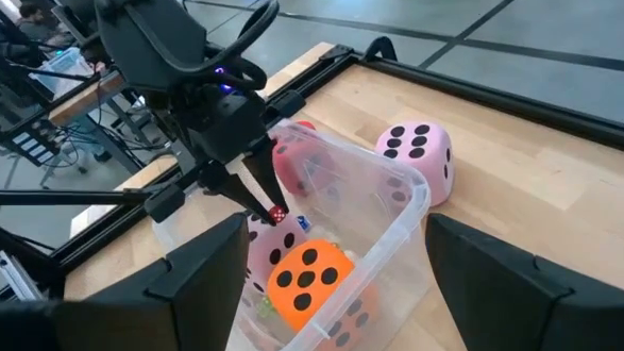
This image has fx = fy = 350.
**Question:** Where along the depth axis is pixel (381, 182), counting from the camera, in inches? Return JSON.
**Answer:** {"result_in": 12.3}

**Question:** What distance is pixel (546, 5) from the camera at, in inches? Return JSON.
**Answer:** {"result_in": 86.4}

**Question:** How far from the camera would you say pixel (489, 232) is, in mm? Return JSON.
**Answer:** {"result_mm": 374}

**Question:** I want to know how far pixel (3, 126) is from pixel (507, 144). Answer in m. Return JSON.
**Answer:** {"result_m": 2.171}

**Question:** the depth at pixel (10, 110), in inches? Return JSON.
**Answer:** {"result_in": 67.9}

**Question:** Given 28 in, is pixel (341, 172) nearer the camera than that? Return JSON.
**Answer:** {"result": true}

